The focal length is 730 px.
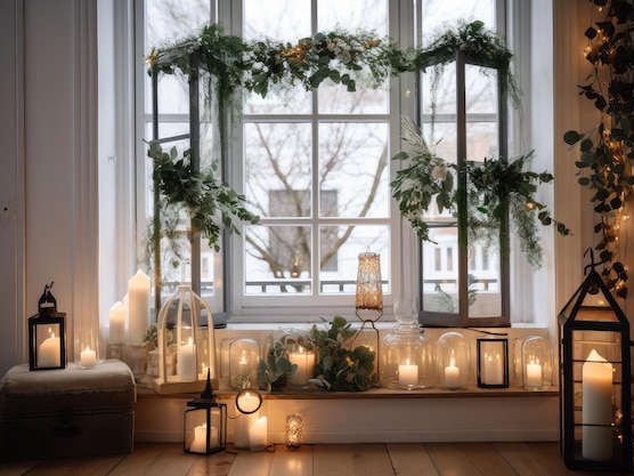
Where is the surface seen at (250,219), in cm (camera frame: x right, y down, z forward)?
(-31, -9, 341)

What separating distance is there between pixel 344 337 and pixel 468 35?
1.46 meters

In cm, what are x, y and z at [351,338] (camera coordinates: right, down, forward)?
(16, 45, 329)

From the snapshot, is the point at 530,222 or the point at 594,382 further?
the point at 530,222

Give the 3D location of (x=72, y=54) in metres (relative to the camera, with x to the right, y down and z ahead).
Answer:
(-1.07, -0.80, 3.20)

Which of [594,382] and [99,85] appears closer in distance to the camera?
[594,382]

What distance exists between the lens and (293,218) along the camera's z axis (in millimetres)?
3653

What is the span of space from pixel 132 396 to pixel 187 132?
121 cm

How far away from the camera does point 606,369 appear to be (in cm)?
273

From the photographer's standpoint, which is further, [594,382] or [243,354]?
[243,354]

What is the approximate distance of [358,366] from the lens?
10.4 feet

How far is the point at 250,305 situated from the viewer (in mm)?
3660

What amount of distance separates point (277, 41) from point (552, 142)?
133 cm

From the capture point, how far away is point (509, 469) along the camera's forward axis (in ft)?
9.10

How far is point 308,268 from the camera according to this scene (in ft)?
12.1

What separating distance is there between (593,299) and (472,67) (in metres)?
1.17

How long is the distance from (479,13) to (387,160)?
0.86m

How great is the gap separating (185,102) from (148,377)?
125 cm

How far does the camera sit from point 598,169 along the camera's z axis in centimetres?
304

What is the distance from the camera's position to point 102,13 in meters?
3.30

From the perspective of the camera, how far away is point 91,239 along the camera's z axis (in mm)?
3198
